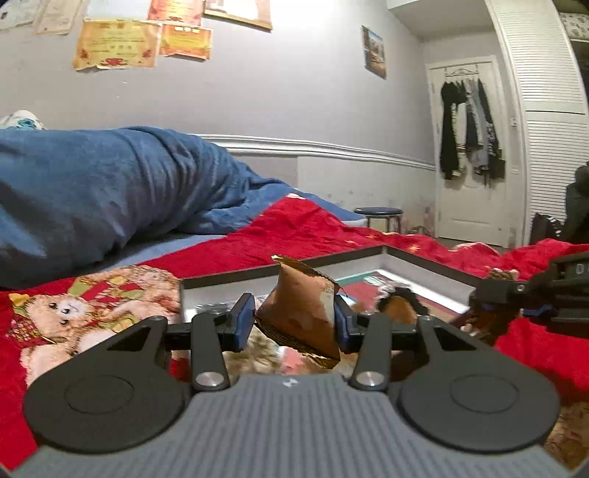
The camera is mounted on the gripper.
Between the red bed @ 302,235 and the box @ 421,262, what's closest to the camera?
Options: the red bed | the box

the box

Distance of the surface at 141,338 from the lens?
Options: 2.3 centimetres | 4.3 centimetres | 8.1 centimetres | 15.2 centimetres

8.1 centimetres

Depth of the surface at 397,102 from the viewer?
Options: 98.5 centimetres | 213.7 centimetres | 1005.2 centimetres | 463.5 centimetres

213.7 centimetres

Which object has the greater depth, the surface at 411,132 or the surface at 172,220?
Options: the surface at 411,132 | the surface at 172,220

the surface at 411,132

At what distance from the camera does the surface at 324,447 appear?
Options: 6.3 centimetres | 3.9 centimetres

3.9 centimetres

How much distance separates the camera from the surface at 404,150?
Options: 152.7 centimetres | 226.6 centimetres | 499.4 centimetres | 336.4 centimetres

226.6 centimetres

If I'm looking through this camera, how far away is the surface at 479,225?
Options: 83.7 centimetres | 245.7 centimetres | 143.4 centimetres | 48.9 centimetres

245.7 centimetres

